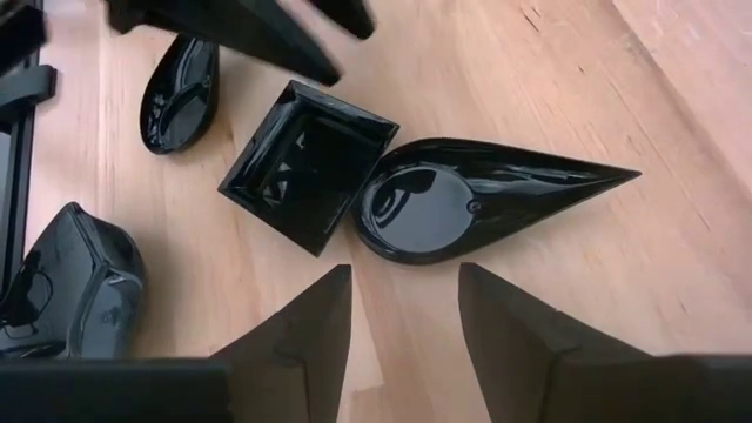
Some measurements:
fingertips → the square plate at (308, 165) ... 3.1 inches
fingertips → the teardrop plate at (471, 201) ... 1.9 inches
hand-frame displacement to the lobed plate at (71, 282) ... left 5.8 inches, down 1.3 inches and forward 2.1 inches
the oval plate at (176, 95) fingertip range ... 6.7 inches
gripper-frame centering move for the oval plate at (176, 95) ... left 4.6 inches and up 1.7 inches
